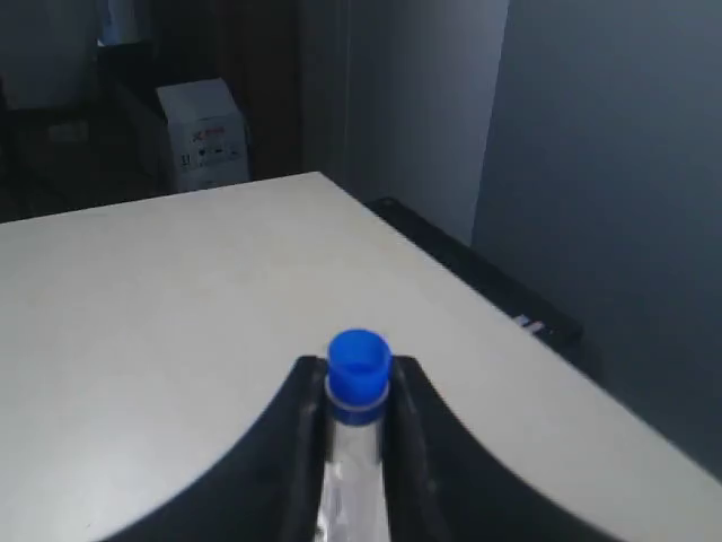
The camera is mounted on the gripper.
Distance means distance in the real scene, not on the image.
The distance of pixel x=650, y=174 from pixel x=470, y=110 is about 39 centimetres.
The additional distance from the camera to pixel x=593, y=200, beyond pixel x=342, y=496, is 71 centimetres.
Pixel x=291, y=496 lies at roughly 7 centimetres from the camera.
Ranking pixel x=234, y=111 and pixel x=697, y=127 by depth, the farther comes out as pixel x=234, y=111.
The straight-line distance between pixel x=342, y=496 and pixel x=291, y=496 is 6 centimetres.
